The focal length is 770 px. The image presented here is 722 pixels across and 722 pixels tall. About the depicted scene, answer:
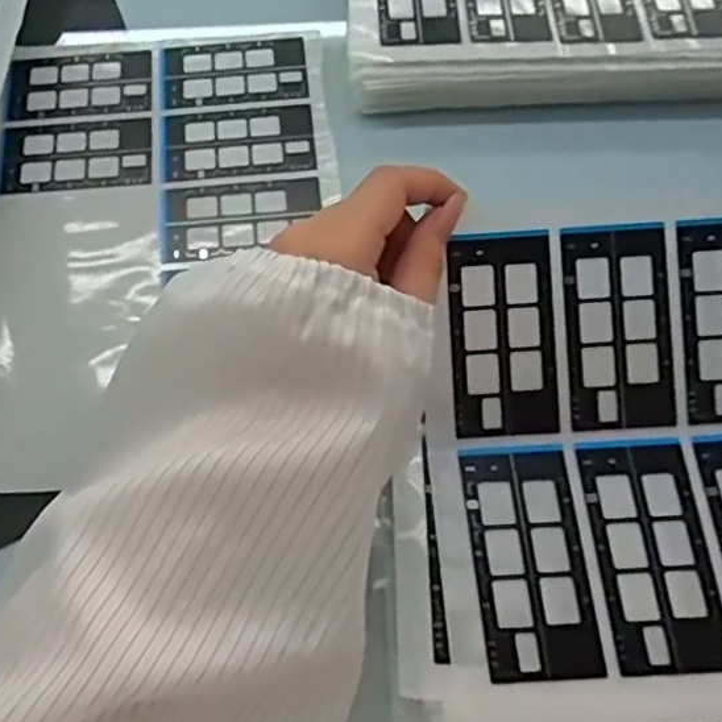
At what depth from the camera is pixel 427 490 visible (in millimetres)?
349

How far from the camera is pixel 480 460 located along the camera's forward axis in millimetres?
354

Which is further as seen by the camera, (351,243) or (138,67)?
(138,67)

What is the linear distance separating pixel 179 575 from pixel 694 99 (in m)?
0.379

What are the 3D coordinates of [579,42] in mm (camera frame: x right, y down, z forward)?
(121, -178, 420)

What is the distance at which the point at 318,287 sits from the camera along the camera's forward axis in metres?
0.280

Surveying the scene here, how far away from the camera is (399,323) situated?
0.961ft

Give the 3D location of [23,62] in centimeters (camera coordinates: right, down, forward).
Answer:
(-21.0, -18.5, 43.8)

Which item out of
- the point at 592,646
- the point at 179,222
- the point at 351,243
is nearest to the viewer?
the point at 351,243

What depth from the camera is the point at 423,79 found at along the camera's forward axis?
42.1 centimetres

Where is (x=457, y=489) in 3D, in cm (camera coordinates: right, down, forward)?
(4.0, 5.3, 34.9)

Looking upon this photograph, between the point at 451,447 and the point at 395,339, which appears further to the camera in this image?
the point at 451,447

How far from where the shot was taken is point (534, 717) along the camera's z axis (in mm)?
329

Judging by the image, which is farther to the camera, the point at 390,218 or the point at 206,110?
the point at 206,110

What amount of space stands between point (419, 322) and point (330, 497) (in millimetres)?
74

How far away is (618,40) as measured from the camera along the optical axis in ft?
1.392

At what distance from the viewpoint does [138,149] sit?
0.425m

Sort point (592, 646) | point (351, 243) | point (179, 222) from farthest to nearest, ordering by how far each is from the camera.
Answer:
1. point (179, 222)
2. point (592, 646)
3. point (351, 243)

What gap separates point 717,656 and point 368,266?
20.7 cm

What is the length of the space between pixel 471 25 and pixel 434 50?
0.100ft

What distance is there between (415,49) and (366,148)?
0.222 feet

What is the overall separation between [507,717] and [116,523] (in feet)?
0.554

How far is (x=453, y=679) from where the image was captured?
32.8cm
